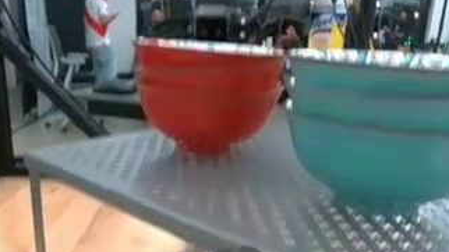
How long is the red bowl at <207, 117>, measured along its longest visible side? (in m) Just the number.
0.087
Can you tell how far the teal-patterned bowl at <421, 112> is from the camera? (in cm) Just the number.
19.1
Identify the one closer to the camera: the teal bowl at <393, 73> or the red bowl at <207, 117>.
teal bowl
